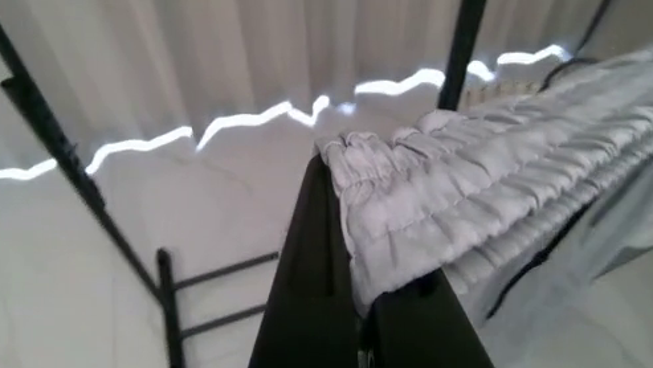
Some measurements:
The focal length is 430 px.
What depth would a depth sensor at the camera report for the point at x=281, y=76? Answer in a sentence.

I'd estimate 1.49 meters.

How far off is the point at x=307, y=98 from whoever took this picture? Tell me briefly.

1.53 meters.

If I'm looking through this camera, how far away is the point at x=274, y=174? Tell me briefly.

1.42 meters from the camera.

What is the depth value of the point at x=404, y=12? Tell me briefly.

Roughly 1.46 meters.

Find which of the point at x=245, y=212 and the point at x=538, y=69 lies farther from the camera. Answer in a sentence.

The point at x=538, y=69 is the more distant one.

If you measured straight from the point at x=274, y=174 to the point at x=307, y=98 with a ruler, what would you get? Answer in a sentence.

It's about 0.32 meters.

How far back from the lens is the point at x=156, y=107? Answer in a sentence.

It's 1.41 meters away.

